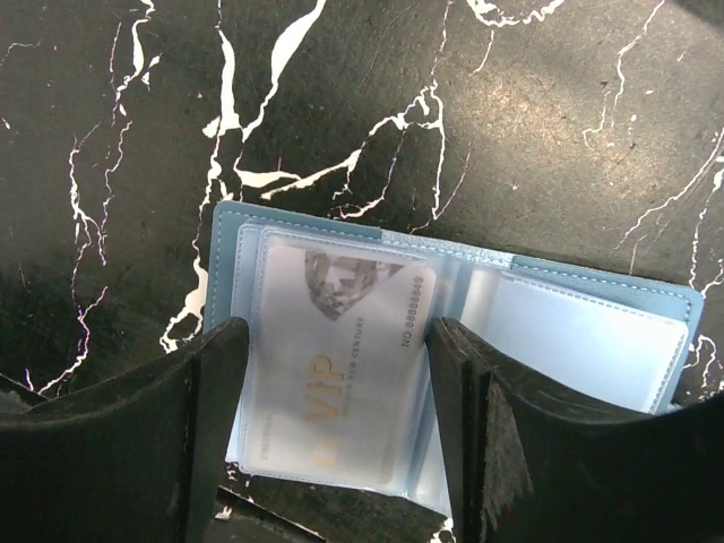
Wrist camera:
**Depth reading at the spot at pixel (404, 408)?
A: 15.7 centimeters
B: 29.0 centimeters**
A

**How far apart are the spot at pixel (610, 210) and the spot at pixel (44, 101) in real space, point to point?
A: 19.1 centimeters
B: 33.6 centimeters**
A

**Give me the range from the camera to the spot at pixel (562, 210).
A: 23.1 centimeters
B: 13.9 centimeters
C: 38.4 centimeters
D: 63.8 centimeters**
B

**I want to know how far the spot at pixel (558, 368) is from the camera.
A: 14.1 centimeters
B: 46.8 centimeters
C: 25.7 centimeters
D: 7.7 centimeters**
A

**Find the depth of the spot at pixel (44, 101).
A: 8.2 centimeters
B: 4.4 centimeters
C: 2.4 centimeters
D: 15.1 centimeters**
D

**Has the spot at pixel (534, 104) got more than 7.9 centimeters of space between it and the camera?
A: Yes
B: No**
A

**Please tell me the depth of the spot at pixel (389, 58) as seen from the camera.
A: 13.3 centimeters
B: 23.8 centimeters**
A

